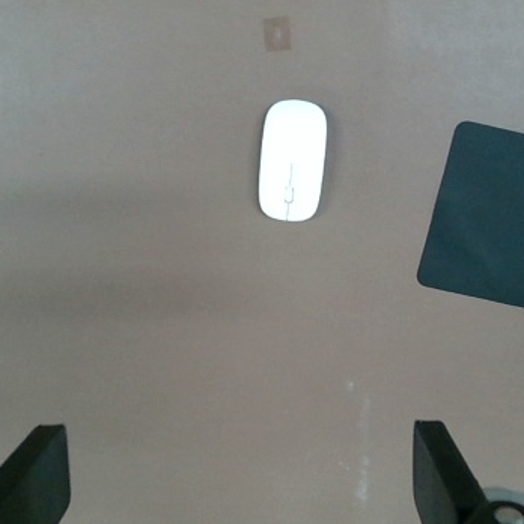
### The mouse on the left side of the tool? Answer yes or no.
no

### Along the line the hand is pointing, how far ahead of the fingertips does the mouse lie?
0.383 metres

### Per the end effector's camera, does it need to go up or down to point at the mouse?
up

